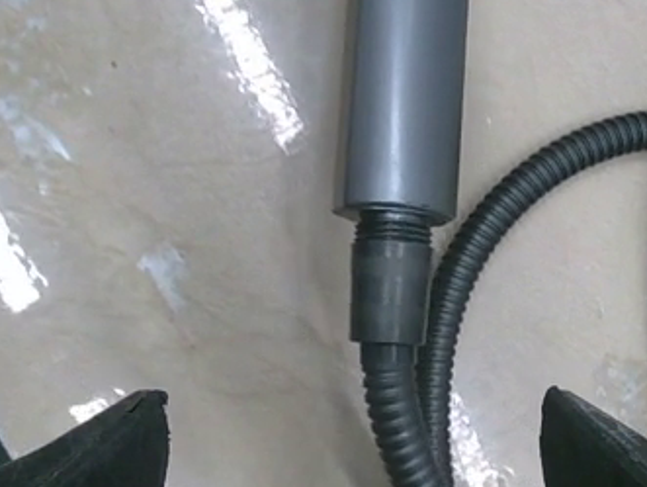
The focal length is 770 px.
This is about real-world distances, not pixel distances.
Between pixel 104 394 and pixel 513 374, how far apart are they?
13.4cm

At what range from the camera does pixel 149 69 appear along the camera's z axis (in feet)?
0.83

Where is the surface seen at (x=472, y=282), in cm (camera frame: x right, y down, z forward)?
(4.8, 1.3, 24.5)

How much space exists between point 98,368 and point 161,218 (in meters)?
0.05

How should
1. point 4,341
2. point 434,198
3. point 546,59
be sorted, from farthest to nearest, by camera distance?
point 546,59, point 4,341, point 434,198

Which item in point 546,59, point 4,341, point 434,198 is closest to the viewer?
point 434,198

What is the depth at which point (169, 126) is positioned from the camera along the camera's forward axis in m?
0.25

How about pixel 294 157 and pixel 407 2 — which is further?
pixel 294 157

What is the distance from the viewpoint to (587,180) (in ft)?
0.87

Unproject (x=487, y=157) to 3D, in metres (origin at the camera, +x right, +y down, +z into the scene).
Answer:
(0.056, -0.029, 0.261)

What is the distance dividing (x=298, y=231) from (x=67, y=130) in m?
0.08

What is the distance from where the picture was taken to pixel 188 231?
0.25 m

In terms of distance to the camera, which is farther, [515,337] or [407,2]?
[515,337]

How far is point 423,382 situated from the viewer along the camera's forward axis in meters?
0.24

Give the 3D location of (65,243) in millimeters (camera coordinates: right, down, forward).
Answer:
(-80, 0, 244)

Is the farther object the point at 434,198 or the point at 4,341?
the point at 4,341

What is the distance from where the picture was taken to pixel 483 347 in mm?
255

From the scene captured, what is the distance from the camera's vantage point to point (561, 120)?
26.5 cm

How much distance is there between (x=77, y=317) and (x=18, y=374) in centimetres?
2.5

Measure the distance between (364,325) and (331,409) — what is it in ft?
0.21

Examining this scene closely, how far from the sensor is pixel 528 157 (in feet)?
0.86

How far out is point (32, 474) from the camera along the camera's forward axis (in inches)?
3.92

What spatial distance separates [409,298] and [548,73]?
0.383 feet
